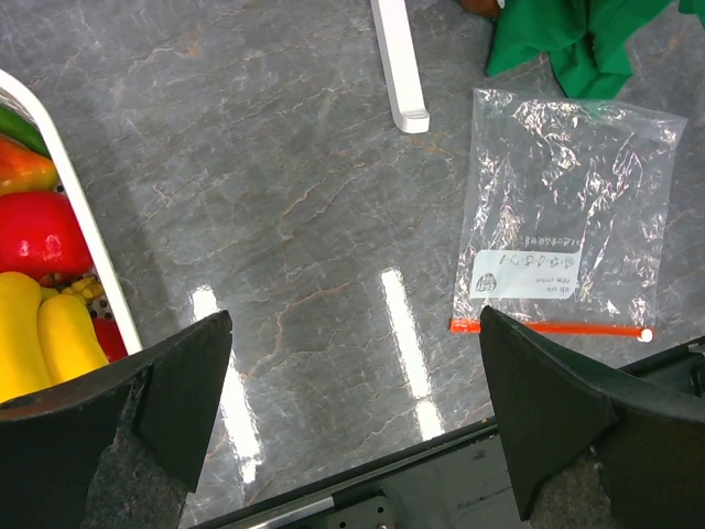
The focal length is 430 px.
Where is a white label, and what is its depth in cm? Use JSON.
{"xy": [502, 272], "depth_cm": 47.7}
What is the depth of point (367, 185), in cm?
44.5
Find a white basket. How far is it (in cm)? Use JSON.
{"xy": [33, 112], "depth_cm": 30.0}
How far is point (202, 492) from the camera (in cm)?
40.3
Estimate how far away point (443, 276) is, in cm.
46.2
